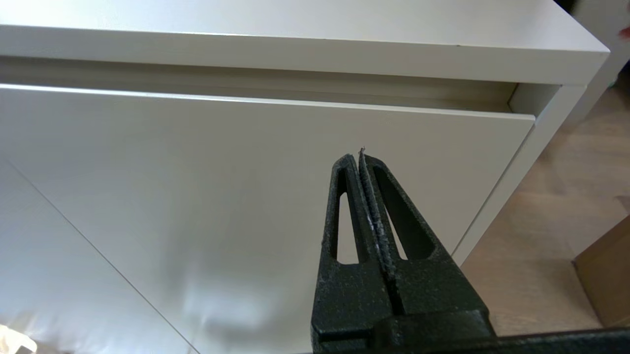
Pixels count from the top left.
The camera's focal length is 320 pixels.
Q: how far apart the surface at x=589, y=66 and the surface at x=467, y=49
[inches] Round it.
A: I get 3 in.
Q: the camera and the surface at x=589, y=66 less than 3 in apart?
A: No
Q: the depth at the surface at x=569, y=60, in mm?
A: The camera is 212 mm from the surface at x=569, y=60.
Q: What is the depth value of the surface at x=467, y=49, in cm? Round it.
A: About 21 cm from the camera.
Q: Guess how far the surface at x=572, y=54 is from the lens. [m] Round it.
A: I'd estimate 0.21 m.
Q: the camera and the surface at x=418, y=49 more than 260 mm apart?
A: No
